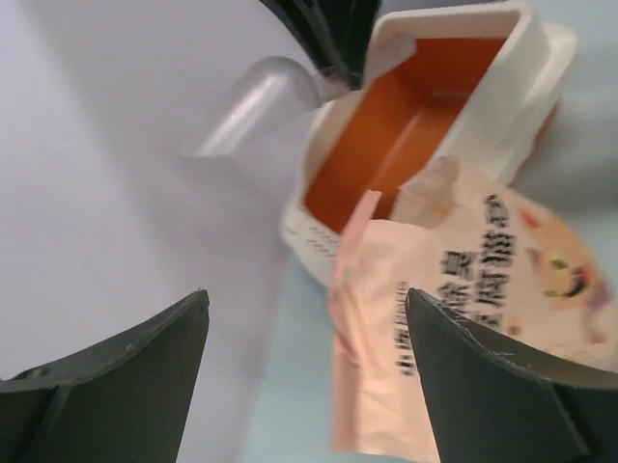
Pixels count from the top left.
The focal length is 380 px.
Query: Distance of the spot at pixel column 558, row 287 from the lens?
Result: 29.7cm
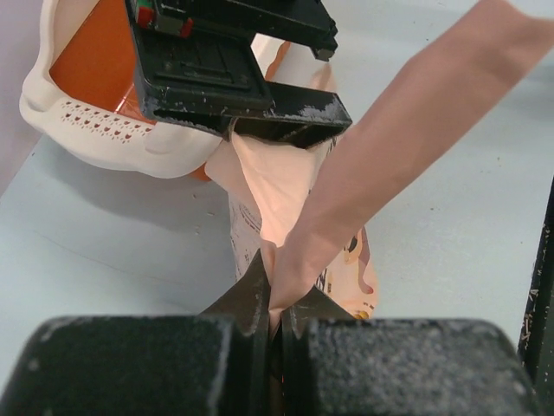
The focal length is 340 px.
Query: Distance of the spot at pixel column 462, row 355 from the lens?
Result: 3.3cm
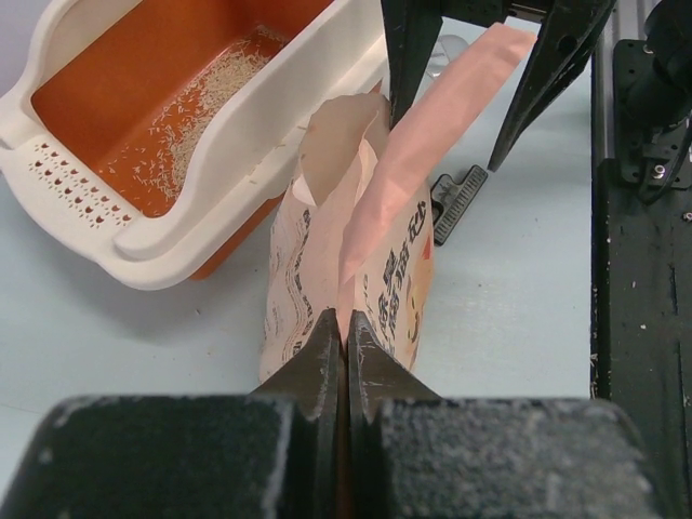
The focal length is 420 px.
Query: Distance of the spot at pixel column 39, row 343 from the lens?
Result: 44.6cm
